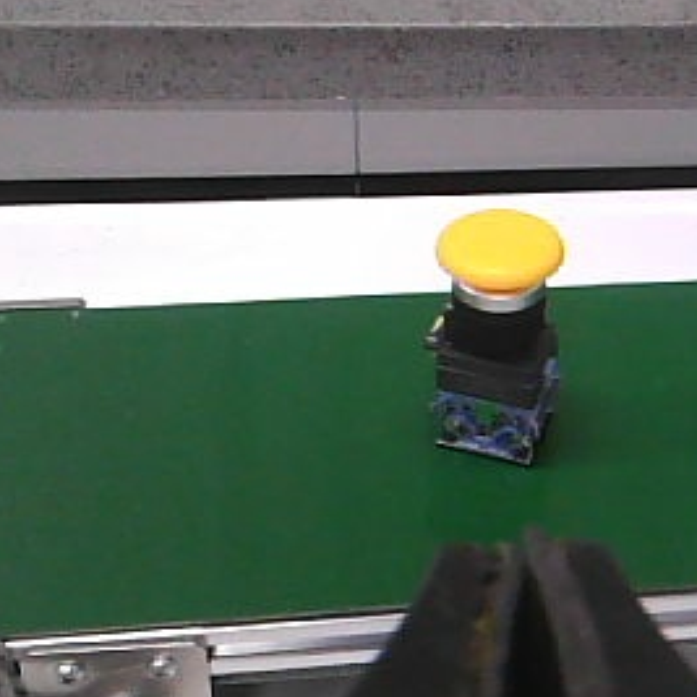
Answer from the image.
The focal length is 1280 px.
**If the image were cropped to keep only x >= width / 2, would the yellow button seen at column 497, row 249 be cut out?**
no

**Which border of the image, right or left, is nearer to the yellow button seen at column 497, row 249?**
right

